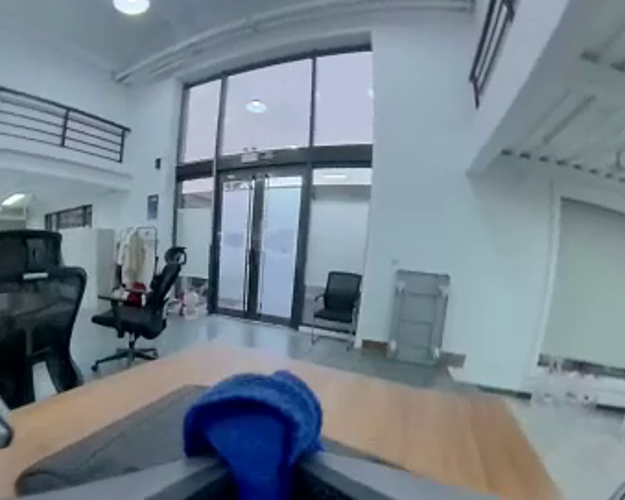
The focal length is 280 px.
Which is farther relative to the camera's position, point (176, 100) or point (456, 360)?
point (176, 100)

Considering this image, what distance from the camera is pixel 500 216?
329.5 cm

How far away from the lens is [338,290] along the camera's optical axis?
393.0 cm

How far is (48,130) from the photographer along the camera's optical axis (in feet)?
11.609

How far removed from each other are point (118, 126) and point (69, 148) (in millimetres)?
1291

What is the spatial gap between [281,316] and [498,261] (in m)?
3.185

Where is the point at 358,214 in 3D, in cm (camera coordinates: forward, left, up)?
(416.2, -66.9, 51.4)

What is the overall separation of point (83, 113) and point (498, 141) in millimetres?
6299

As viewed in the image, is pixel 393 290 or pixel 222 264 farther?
pixel 222 264

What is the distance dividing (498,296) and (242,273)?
3.787m

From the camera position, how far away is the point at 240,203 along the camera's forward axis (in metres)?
4.713

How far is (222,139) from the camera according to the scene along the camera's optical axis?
16.047 ft

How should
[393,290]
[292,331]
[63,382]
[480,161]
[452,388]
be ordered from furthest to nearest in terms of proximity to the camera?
[292,331]
[393,290]
[480,161]
[452,388]
[63,382]

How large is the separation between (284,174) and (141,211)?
2940mm

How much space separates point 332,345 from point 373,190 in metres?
2.150

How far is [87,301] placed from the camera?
4.424 meters

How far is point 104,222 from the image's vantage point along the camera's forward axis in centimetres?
525.1

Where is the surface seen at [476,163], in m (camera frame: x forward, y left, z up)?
(3.107, -1.881, 1.039)

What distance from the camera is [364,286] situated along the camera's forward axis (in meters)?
3.755

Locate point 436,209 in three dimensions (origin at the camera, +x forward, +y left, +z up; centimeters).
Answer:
(354.6, -156.0, 54.2)

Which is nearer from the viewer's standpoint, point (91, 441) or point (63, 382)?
point (91, 441)

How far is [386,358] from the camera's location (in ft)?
11.078

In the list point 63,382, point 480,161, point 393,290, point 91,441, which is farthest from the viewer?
point 393,290
